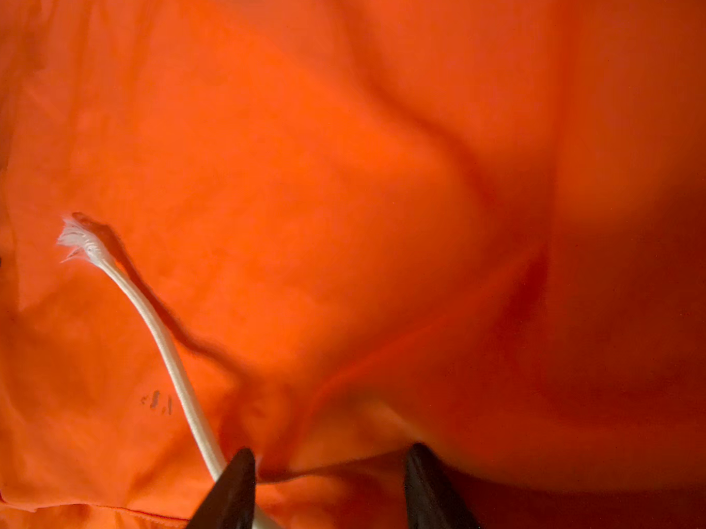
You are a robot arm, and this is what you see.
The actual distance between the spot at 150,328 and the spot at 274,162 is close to 8cm.
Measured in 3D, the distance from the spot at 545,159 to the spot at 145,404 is 16cm.
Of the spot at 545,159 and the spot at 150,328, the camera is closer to the spot at 545,159.
